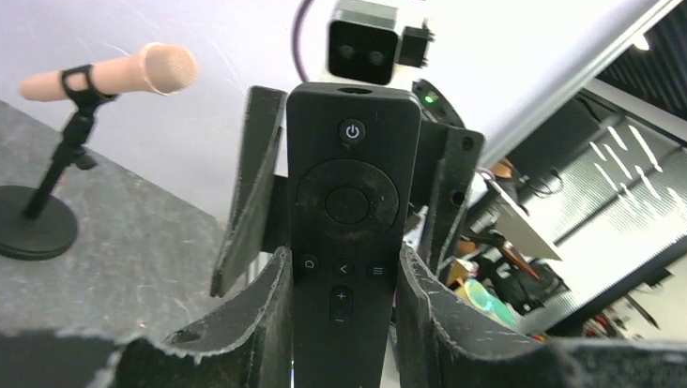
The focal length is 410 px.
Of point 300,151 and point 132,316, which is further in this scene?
point 132,316

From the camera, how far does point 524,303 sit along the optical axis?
11.896 ft

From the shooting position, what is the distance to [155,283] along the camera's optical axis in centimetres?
60.0

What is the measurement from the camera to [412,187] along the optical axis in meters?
0.249

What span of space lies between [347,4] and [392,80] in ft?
0.170

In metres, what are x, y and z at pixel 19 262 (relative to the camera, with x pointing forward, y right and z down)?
(0.482, -0.384, 0.082)

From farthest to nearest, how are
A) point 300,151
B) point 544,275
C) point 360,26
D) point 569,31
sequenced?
point 544,275 > point 569,31 > point 360,26 > point 300,151

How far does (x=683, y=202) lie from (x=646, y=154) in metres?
0.694

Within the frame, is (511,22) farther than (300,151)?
Yes

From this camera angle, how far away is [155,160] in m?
0.775

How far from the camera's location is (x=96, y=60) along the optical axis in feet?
2.217

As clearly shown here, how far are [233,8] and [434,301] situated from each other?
2.273 feet

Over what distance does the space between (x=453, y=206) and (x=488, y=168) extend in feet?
2.409

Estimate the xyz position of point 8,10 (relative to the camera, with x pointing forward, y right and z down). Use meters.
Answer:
(0.623, -0.506, -0.277)

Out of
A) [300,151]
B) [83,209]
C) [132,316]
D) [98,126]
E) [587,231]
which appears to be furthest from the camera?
[587,231]

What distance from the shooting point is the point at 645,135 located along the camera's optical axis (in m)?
4.203

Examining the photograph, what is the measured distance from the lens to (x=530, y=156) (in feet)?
3.339

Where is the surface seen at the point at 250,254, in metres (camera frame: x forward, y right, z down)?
(0.213, -0.049, 0.032)

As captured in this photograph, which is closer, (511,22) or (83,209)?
(83,209)

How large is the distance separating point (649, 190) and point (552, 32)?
13.395ft

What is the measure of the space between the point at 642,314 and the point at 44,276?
434.2cm

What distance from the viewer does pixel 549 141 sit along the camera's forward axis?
3.276 feet

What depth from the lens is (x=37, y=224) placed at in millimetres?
516
